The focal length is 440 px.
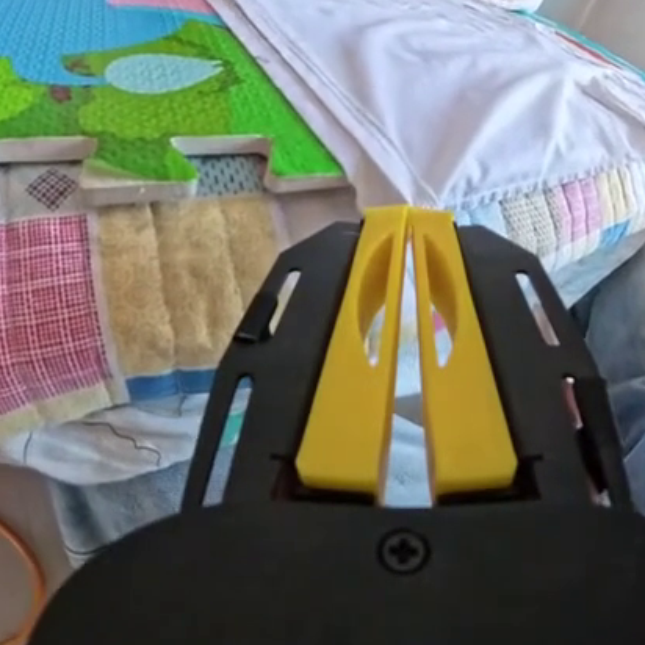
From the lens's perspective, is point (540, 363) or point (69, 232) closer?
point (540, 363)

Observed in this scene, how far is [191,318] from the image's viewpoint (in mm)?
192

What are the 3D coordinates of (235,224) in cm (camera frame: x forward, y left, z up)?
(20.7, 4.2, 4.5)

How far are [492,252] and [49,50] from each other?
0.850 ft

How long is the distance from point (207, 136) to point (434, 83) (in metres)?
0.215

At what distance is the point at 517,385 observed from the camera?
0.073 metres

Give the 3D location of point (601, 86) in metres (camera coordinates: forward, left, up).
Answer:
(0.419, -0.345, 0.281)

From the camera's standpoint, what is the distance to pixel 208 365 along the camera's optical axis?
202 millimetres

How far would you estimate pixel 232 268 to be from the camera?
0.664 ft

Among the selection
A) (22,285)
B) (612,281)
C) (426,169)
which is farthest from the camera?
(612,281)

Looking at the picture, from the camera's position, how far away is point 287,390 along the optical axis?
0.080 m

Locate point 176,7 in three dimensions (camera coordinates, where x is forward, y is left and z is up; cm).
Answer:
(28.4, 12.9, 23.6)

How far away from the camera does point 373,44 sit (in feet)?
1.093

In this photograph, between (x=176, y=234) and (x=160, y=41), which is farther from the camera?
(x=160, y=41)

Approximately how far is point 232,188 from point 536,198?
0.237m

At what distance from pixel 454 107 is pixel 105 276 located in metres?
0.270

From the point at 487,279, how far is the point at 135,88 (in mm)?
205

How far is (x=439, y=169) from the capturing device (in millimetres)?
256

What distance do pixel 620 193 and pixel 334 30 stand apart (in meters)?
0.341

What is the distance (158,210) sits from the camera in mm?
190

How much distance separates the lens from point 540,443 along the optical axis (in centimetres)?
6.5

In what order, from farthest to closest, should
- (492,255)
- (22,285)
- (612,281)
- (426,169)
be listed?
1. (612,281)
2. (426,169)
3. (22,285)
4. (492,255)
